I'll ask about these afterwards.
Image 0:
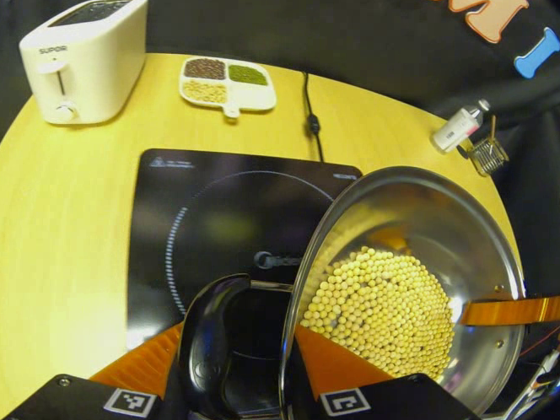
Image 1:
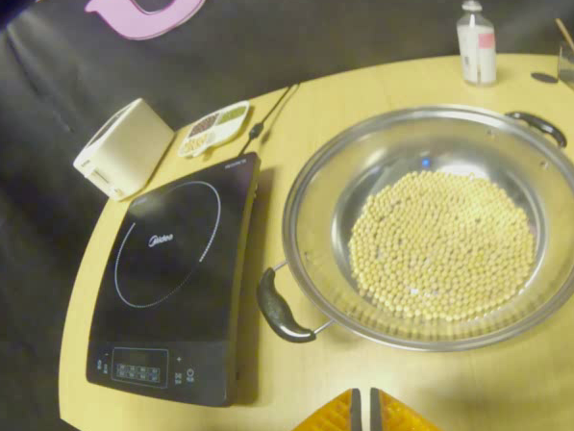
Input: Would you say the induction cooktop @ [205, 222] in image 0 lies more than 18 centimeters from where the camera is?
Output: Yes.
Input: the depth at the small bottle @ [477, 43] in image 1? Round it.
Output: 36 centimeters.
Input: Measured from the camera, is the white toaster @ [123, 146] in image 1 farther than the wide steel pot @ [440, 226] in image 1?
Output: Yes.
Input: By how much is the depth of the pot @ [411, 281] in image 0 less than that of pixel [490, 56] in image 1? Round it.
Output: 13 centimeters.
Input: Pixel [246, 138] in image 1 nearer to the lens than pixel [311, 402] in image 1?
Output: No.
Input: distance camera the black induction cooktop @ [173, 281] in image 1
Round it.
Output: 34 centimeters.
